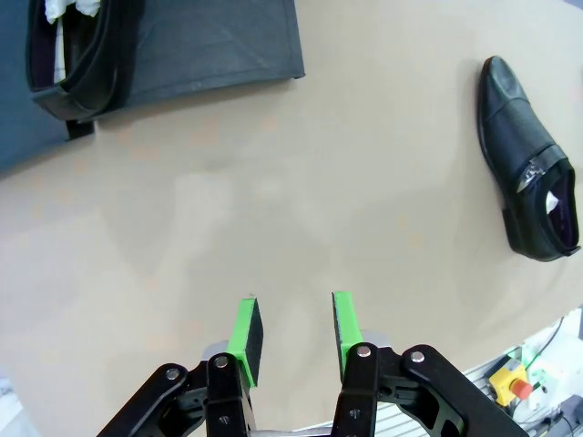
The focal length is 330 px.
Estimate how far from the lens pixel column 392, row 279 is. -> 37.0 centimeters
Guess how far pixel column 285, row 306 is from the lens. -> 35.4 centimeters
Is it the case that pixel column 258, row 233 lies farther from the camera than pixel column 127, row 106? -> Yes
